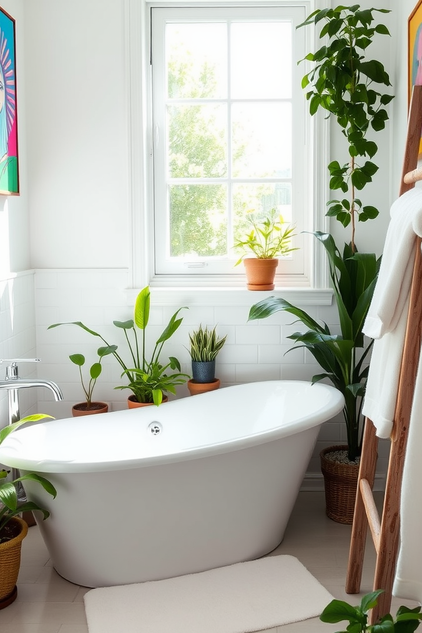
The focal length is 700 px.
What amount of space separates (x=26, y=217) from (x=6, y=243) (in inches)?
11.8

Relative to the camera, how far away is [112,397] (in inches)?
141

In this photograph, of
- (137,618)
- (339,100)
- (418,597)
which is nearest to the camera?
(418,597)

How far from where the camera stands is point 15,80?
3.22 meters

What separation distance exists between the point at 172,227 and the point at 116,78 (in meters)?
0.78

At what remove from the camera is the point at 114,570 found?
263cm

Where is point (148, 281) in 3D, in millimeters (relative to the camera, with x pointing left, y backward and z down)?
(319, -3543, -180)

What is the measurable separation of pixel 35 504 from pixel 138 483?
1.31ft

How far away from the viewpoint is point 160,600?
8.31 feet

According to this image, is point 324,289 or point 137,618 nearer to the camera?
point 137,618

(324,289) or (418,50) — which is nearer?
(418,50)

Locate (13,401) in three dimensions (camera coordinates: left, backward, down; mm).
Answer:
(846, -3013, 365)

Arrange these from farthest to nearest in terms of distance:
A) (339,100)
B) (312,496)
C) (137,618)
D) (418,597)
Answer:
1. (312,496)
2. (339,100)
3. (137,618)
4. (418,597)

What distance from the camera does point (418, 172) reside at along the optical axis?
213 centimetres

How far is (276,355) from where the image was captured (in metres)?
3.48

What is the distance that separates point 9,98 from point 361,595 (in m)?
2.53

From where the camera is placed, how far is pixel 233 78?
139 inches

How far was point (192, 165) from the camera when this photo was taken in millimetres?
3571

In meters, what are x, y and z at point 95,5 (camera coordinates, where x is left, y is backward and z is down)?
(0.56, -3.37, -1.51)

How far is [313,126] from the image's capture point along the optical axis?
3.37 meters

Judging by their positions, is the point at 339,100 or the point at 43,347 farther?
the point at 43,347

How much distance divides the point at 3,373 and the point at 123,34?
5.63ft

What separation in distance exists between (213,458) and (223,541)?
15.6 inches
